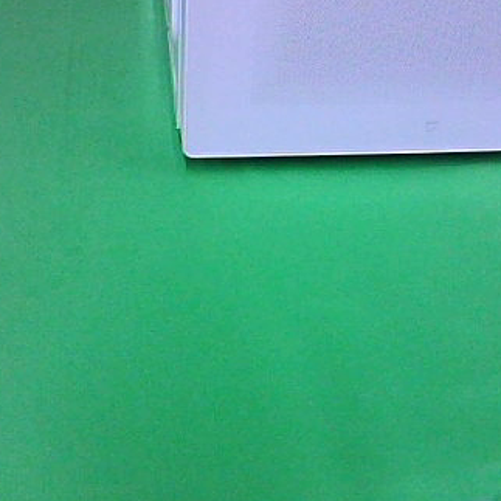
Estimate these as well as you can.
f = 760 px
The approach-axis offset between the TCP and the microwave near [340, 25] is 39 centimetres.
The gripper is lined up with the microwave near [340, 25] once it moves 6 centimetres right and 3 centimetres up.
